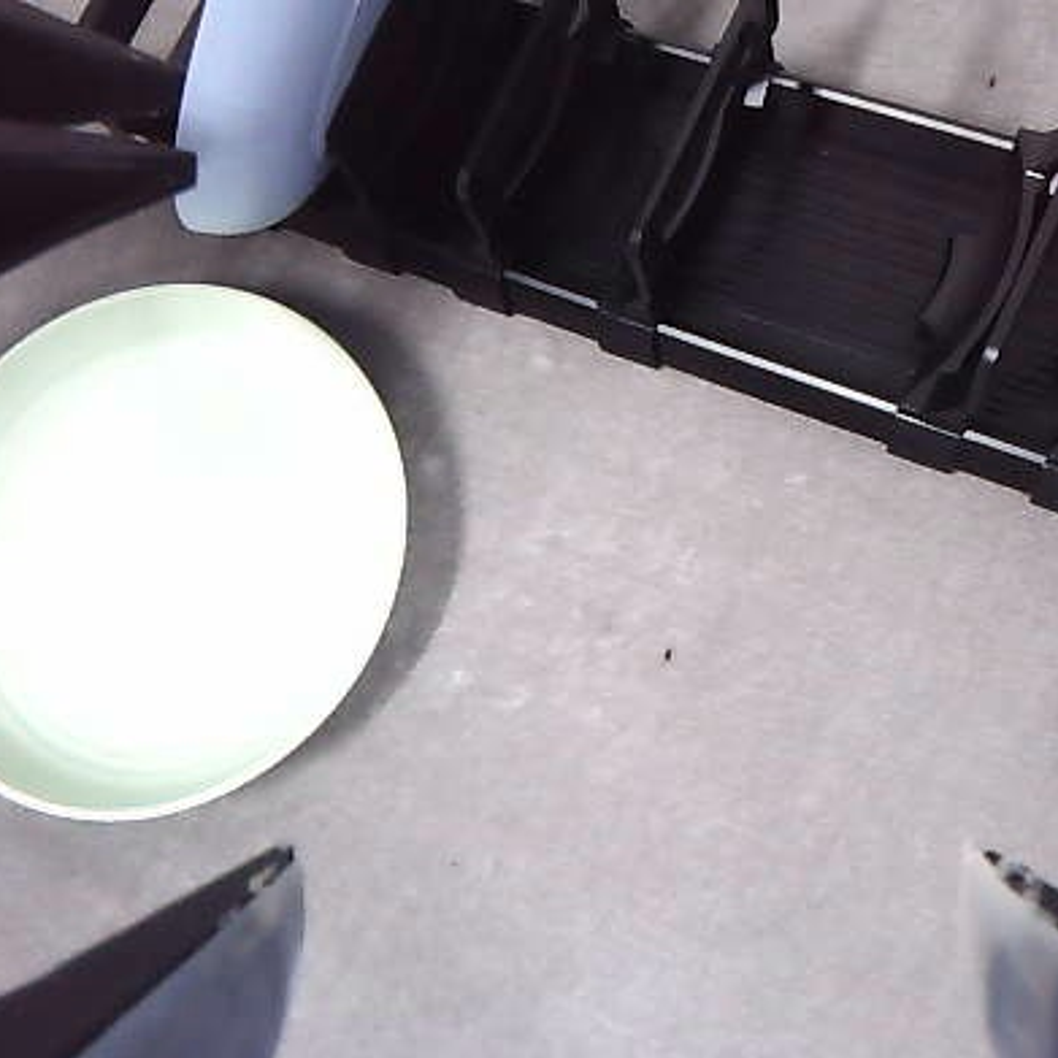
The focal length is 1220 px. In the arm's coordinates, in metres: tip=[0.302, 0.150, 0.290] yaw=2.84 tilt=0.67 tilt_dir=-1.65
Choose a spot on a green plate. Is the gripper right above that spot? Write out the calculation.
Green plate: at (150, 542)
Where the gripper would land: (788, 956)
Error right in the picture ≈ -0.239 m
Error up in the picture ≈ 0.152 m
Picture right, in the arm's axes = (cos(yaw), sin(yaw)) = (cos(2.84), sin(2.84)) = (-0.955, 0.297)
Picture up, in the arm's axes = (-sin(yaw), cos(yaw)) = (-0.297, -0.955)
Move = error right × picture right + error up × picture up = -0.239 × (-0.955, 0.297) + 0.152 × (-0.297, -0.955) = (0.183, -0.216) m
Target = tip + move = (0.302, 0.150) + (0.183, -0.216) = (0.485, -0.066) m
Distance to move = √(0.183² + (-0.216)²) = 0.283 m
Lined up (within 0.02 m)? 0.283 ≥ 0.02, so no
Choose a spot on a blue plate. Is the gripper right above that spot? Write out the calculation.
Blue plate: at (271, 112)
Where the gripper would land: (788, 956)
Error right in the picture ≈ -0.131 m
Error up in the picture ≈ 0.223 m
Picture right, in the arm's axes = (cos(yaw), sin(yaw)) = (cos(2.84), sin(2.84)) = (-0.955, 0.297)
Picture up, in the arm's axes = (-sin(yaw), cos(yaw)) = (-0.297, -0.955)
Move = error right × picture right + error up × picture up = -0.131 × (-0.955, 0.297) + 0.223 × (-0.297, -0.955) = (0.059, -0.252) m
Target = tip + move = (0.302, 0.150) + (0.059, -0.252) = (0.361, -0.102) m
Distance to move = √(0.059² + (-0.252)²) = 0.259 m
Lined up (within 0.02 m)? 0.259 ≥ 0.02, so no
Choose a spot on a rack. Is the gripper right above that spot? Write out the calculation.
Rack: at (851, 244)
Where the gripper would land: (788, 956)
Error right in the picture ≈ 0.028 m
Error up in the picture ≈ 0.246 m
Picture right, in the arm's axes = (cos(yaw), sin(yaw)) = (cos(2.84), sin(2.84)) = (-0.955, 0.297)
Picture up, in the arm's axes = (-sin(yaw), cos(yaw)) = (-0.297, -0.955)
Move = error right × picture right + error up × picture up = 0.028 × (-0.955, 0.297) + 0.246 × (-0.297, -0.955) = (-0.100, -0.227) m
Target = tip + move = (0.302, 0.150) + (-0.100, -0.227) = (0.202, -0.077) m
Distance to move = √((-0.100)² + (-0.227)²) = 0.248 m
Lined up (within 0.02 m)? 0.248 ≥ 0.02, so no
